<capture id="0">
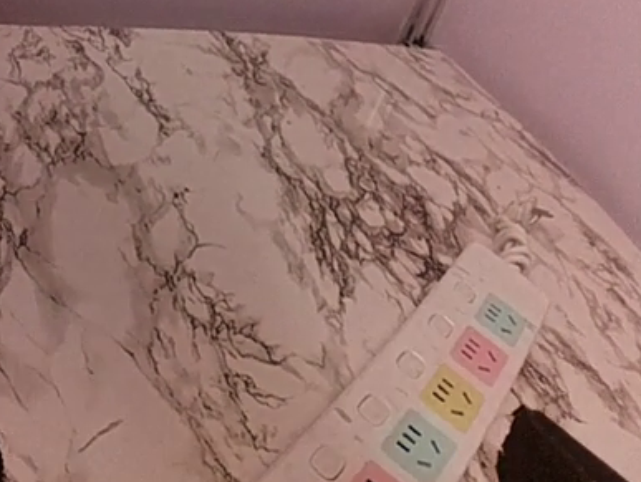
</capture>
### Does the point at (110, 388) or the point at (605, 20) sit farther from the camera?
the point at (605, 20)

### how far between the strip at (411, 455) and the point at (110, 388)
155 millimeters

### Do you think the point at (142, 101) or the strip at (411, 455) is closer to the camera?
the strip at (411, 455)

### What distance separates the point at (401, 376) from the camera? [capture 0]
309 millimeters

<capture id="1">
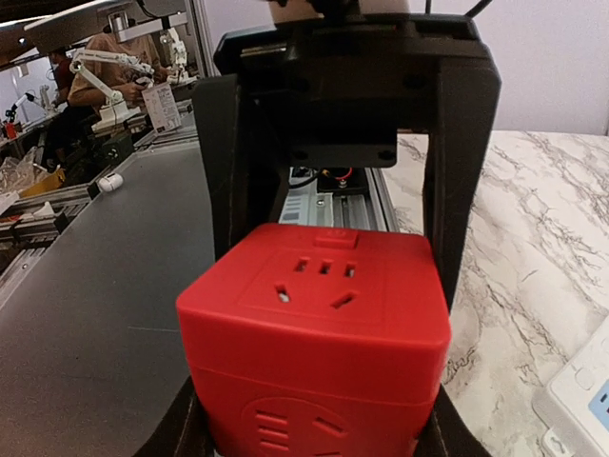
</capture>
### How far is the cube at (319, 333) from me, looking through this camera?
59 millimeters

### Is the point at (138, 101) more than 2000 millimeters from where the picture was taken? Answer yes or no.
no

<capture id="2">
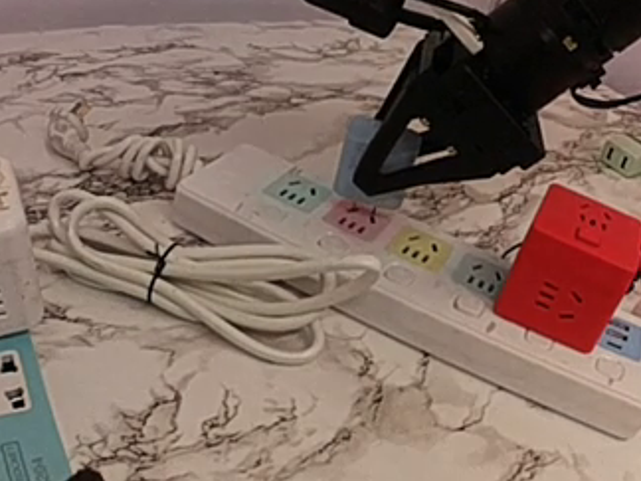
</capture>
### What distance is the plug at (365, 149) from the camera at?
367 millimeters

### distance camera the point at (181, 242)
404 millimeters

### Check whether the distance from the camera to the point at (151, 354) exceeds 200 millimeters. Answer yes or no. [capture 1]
yes

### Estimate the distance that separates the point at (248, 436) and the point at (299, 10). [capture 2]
641 millimeters

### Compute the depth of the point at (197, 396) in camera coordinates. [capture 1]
72 millimeters

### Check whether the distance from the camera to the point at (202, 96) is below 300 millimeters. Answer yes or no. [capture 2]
no

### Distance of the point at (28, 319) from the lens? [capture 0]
278 millimeters

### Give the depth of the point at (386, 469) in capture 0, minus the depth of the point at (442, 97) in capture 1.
181 millimeters

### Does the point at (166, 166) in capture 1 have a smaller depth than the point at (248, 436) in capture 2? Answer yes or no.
no

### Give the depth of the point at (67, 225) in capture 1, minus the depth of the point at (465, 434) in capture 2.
152 millimeters

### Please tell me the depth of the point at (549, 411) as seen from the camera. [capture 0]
371 millimeters

